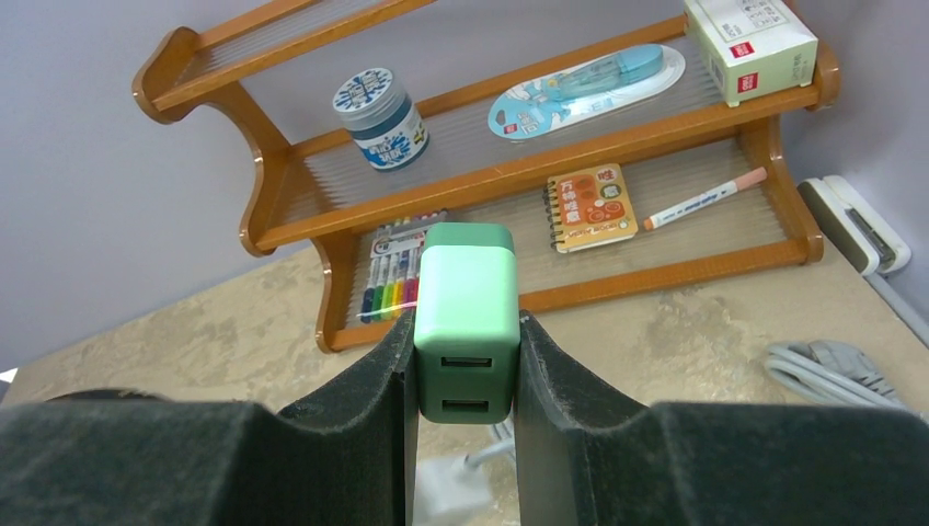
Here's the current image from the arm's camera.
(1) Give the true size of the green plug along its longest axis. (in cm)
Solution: At full length, the green plug measures close to 5.6 cm.
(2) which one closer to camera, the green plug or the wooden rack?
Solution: Of the green plug and the wooden rack, the lower depth value goes to the green plug.
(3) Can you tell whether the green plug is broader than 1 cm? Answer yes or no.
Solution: Yes.
